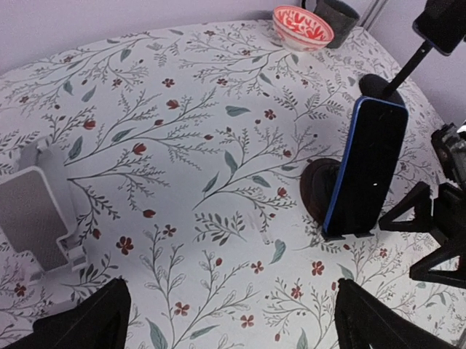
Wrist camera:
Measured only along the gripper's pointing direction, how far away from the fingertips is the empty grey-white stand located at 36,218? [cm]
6.5 centimeters
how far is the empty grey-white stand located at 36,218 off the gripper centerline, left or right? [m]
0.162 meters left
